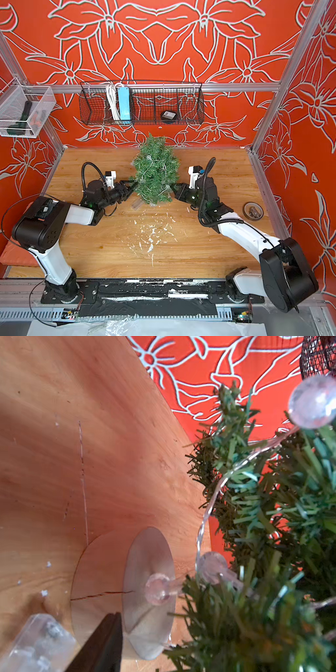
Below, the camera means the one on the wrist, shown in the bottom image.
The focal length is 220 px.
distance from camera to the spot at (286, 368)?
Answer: 45.3 cm
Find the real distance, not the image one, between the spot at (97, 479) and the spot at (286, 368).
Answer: 46.8 cm
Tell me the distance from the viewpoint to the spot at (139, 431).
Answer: 33.8 cm
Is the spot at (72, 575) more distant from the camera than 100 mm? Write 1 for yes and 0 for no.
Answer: 1
